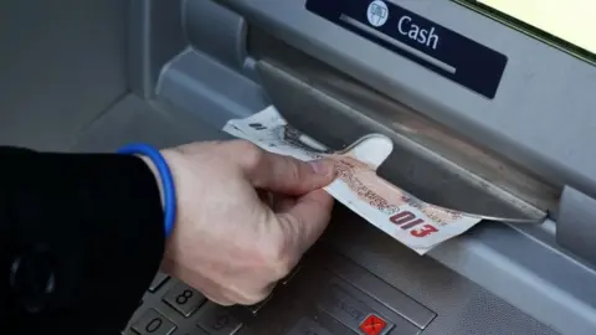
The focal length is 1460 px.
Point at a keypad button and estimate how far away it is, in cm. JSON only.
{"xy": [184, 299], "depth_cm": 80.2}
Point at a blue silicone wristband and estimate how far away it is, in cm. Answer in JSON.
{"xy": [164, 180], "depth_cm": 74.6}
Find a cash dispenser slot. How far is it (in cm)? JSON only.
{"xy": [407, 129], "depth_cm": 80.2}
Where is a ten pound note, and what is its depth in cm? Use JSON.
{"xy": [360, 181], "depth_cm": 80.2}
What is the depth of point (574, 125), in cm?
71.9
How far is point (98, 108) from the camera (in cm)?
89.2
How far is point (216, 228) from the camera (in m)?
0.758
